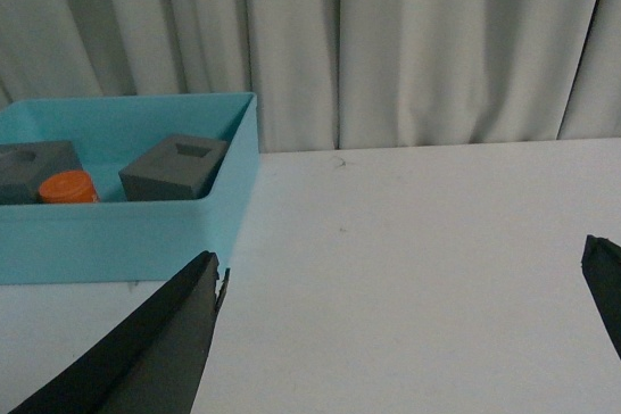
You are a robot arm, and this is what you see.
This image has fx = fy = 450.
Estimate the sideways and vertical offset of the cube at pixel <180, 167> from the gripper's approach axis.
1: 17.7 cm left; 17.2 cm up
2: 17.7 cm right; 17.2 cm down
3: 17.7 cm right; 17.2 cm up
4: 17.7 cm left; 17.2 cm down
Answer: 4
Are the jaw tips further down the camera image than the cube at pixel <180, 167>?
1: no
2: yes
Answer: 2
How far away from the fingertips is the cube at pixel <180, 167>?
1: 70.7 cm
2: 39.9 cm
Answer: 2
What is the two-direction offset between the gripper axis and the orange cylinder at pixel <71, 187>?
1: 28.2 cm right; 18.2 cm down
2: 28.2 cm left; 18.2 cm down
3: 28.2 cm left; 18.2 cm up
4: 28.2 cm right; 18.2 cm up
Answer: 2
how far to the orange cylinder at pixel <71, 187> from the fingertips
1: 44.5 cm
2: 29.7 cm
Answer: 1
